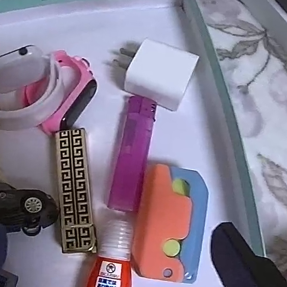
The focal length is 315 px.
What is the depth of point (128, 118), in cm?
21.6
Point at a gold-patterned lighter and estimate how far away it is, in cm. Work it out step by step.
Position in the image: (76, 187)
Edge pixels: (66, 130), (79, 253)
Apparent size = sqrt((79 - 66)^2 + (253 - 130)^2) = 124 px
True size: about 7.9 cm
Distance from the camera = focal length * true size / apparent size = 315 * 7.9 / 124 = 20.1 cm
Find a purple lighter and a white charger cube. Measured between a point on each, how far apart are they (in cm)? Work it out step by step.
Purple lighter: pixel (133, 156), depth: about 20.5 cm
White charger cube: pixel (162, 72), depth: about 20.8 cm
Offset across the image: about 6.0 cm
Depth offset = 20.8 - 20.5 = 0.3 cm
Distance = sqrt(offset across the image^2 + depth offset^2) = sqrt(6.0^2 + 0.3^2) = 6.0 cm
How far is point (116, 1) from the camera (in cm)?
26.2
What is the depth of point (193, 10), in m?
0.239
